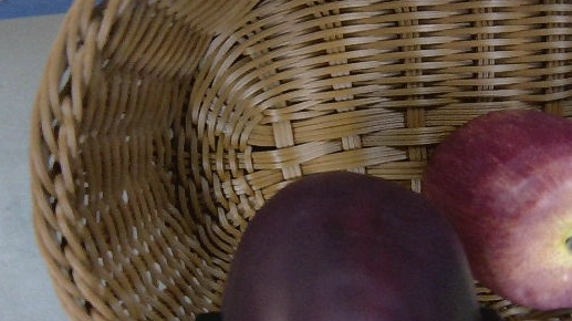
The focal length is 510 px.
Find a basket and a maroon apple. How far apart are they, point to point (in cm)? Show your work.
Basket: pixel (273, 34), depth ~ 23.7 cm
Maroon apple: pixel (352, 312), depth ~ 10.5 cm
Gap across the image ~ 8.9 cm
Depth gap = 23.7 - 10.5 = 13.2 cm
Total distance = sqrt(gap across the image**2 + depth gap**2) = sqrt(8.9**2 + 13.2**2) = 15.9 cm
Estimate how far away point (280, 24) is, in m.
0.23
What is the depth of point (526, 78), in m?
0.25
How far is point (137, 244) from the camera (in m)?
0.22
